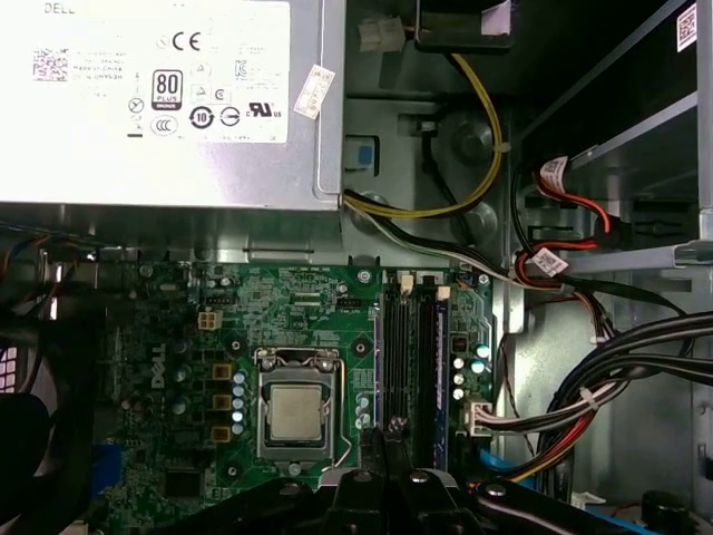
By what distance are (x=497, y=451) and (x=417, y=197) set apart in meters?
0.169

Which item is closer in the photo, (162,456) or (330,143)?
(330,143)

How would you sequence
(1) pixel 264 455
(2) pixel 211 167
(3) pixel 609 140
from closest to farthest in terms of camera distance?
(2) pixel 211 167 → (3) pixel 609 140 → (1) pixel 264 455

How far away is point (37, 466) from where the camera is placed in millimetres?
176

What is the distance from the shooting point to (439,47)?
0.135m

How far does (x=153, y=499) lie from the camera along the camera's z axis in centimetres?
26.1

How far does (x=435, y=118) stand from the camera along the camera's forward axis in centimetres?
28.3

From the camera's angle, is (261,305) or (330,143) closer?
(330,143)

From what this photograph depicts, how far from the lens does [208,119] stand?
0.128 m

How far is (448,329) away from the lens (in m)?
0.252

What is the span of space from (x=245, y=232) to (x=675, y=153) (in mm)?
184

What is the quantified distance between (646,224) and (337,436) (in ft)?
0.773

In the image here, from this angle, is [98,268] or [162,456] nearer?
[98,268]

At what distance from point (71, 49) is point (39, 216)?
6.1 cm

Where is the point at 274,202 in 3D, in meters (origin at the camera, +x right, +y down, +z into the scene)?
(-0.024, -0.020, 0.128)

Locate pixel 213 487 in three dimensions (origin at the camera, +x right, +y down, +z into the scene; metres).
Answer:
(-0.086, 0.129, 0.262)

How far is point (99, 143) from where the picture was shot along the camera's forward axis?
12.7 cm

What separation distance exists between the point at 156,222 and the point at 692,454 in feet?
1.155

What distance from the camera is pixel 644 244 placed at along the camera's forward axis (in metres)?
0.276

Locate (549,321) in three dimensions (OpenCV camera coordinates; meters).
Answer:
(0.127, 0.032, 0.288)

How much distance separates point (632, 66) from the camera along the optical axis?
0.170 m

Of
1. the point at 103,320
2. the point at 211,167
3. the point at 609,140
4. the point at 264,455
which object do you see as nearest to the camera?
the point at 211,167

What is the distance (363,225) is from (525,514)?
0.206 m
